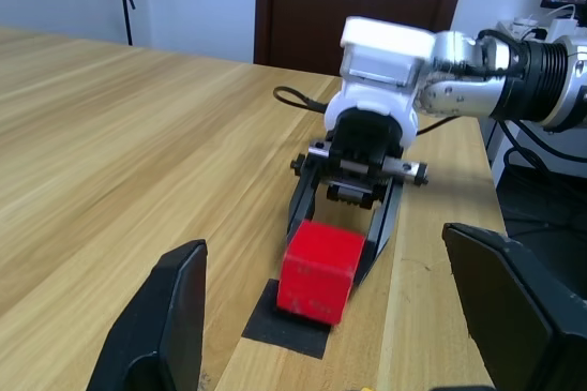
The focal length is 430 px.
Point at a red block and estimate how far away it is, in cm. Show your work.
Position in the image: (322, 253)
Endpoints: (305, 316), (330, 226)
Span in pixels = sqrt((330 - 305)^2 + (316 - 226)^2) = 93 px
Real span ≈ 5.8 cm
Distance = focal length * real span / span in pixels = 430 * 5.8 / 93 = 26.8 cm
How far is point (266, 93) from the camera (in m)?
0.617
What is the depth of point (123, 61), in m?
0.688
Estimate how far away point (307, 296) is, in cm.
25.0
